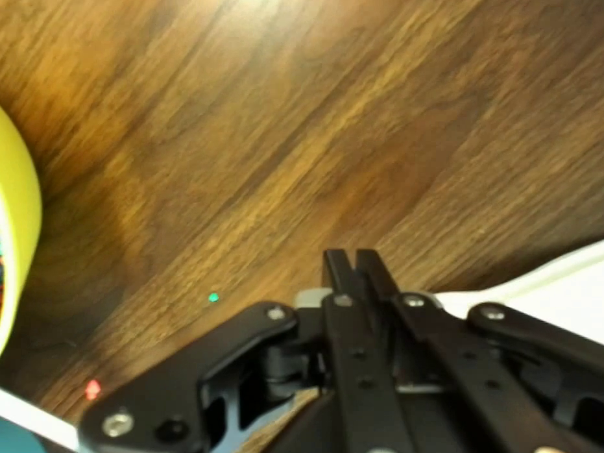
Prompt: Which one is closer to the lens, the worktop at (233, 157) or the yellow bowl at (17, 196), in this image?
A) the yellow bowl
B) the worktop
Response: A

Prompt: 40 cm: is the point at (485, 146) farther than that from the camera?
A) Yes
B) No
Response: B

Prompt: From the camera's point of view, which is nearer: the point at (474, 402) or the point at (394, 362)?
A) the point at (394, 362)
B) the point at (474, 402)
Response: B

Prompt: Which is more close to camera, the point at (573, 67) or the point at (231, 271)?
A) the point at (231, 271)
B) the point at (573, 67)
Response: B

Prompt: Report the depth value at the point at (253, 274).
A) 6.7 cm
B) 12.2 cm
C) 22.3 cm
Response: C

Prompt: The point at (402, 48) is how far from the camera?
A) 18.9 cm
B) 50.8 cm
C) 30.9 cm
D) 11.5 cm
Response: A

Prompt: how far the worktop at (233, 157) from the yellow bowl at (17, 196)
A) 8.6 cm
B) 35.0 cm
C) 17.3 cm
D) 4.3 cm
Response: A

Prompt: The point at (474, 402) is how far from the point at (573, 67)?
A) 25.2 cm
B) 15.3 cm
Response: B

